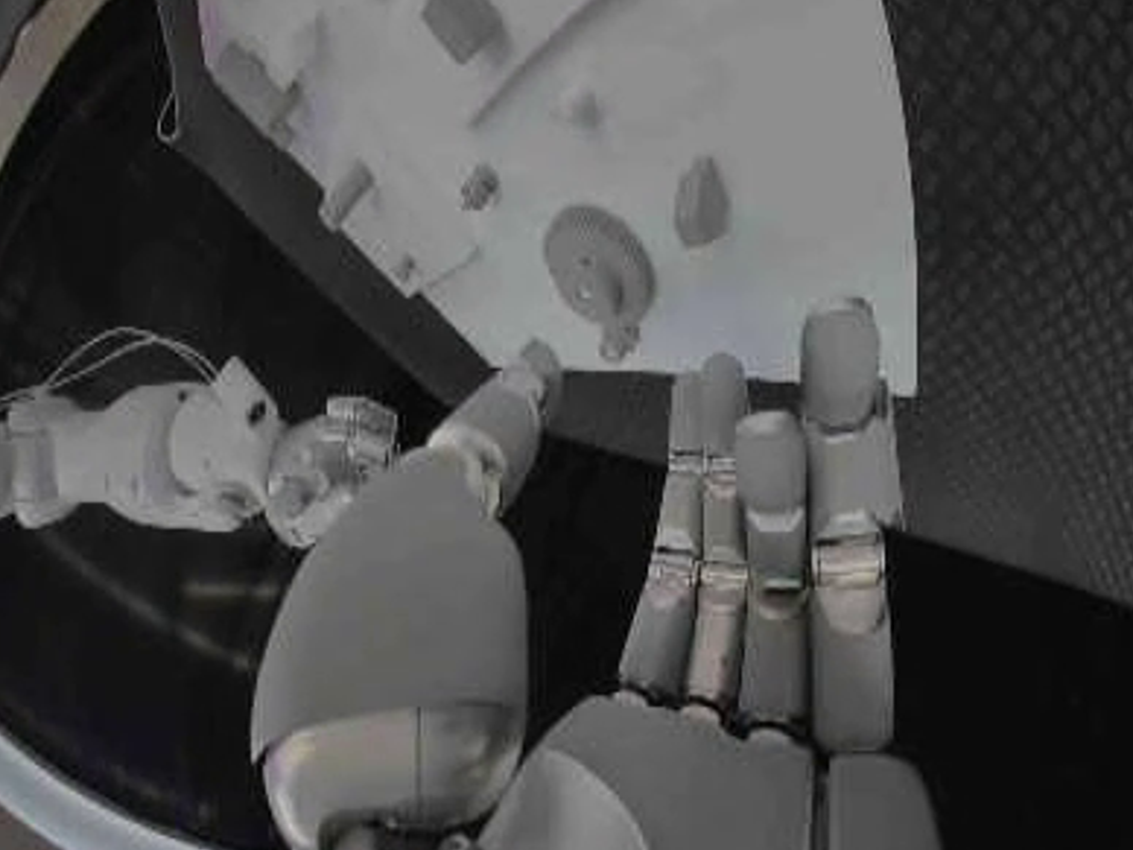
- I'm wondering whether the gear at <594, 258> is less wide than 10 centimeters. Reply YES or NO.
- YES.
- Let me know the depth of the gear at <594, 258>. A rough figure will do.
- I'd estimate 0.17 meters.
